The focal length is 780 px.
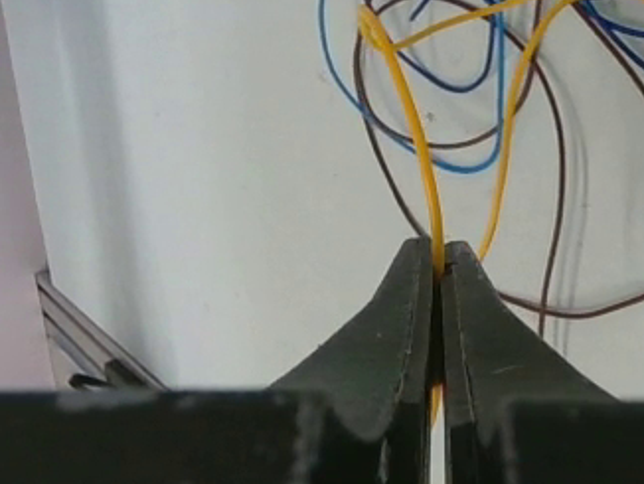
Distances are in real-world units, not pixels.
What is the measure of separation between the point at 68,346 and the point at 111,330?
0.504 feet

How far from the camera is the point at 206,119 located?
0.441 metres

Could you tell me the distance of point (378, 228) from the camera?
0.330 metres

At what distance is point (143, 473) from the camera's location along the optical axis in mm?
35

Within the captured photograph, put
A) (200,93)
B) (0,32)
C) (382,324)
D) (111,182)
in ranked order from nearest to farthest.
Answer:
(382,324) → (200,93) → (111,182) → (0,32)

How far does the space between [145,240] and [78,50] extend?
150mm

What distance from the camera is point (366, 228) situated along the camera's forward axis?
338 millimetres

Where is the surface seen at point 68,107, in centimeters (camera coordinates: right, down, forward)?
(-19.8, -10.8, 63.8)

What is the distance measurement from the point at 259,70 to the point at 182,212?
0.148 meters

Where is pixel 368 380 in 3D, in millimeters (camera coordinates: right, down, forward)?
(5, 14, 83)

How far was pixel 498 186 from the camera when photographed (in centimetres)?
26.2

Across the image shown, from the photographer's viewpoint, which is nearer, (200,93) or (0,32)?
(200,93)

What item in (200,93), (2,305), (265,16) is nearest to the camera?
(265,16)

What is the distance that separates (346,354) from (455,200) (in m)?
0.200

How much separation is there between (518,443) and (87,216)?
0.664 m

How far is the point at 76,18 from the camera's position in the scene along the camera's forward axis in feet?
1.887

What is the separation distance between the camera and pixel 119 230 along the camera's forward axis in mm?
610

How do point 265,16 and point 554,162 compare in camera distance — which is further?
point 265,16

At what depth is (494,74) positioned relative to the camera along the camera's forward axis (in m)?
0.249

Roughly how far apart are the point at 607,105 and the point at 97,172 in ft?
1.553

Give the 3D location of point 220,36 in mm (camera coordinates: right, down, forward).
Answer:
(-52, -106, 403)

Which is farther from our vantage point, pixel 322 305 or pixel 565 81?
pixel 322 305

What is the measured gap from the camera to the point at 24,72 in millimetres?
720
